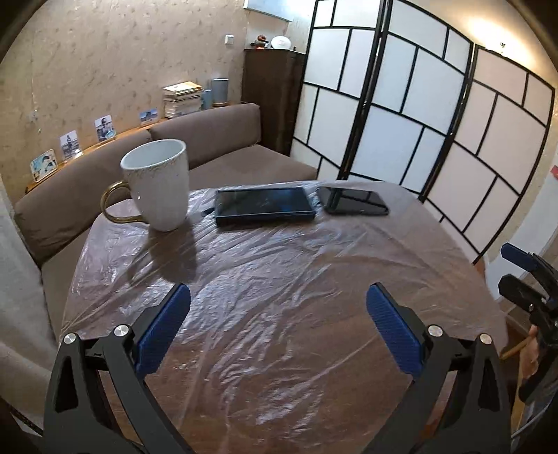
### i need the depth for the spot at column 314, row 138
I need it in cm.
About 162.1 centimetres from the camera.

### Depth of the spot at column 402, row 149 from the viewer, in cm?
It's roughly 124.0 centimetres from the lens.

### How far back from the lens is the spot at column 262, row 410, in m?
Roughly 0.138 metres.

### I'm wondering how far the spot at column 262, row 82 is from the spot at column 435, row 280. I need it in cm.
Around 184.9 centimetres, point to point.

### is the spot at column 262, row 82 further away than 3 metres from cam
No

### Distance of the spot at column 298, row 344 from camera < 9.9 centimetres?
No

